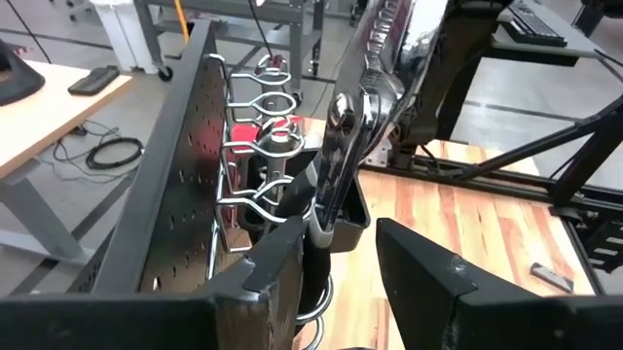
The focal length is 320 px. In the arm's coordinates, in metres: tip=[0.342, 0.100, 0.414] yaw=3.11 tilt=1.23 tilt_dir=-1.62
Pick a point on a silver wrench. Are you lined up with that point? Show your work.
Silver wrench: at (355, 126)
Going straight down, the gripper lands at: (343, 233)
Error right in the picture ≈ 0.000 m
Error up in the picture ≈ 0.002 m
Picture right, in the arm's axes = (cos(yaw), sin(yaw)) = (cos(3.11), sin(3.11)) = (-1.000, 0.032)
Picture up, in the arm's axes = (-sin(yaw), cos(yaw)) = (-0.032, -1.000)
Move = error right × picture right + error up × picture up = 0.000 × (-1.000, 0.032) + 0.002 × (-0.032, -1.000) = (0.000, -0.002) m
New position = tip + move = (0.342, 0.100) + (0.000, -0.002) = (0.342, 0.098) m
Length of the move = √(0.000² + (-0.002)²) = 0.002 m
Lined up (within 0.02 m)? 0.002 < 0.02, so yes
